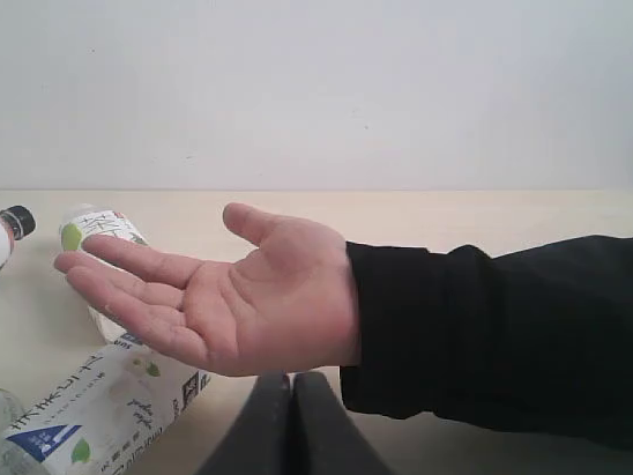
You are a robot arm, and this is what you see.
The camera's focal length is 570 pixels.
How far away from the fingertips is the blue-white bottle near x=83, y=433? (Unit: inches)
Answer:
About 8.5 in straight-line.
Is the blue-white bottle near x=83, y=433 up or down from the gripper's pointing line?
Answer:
It's down in the gripper's frame.
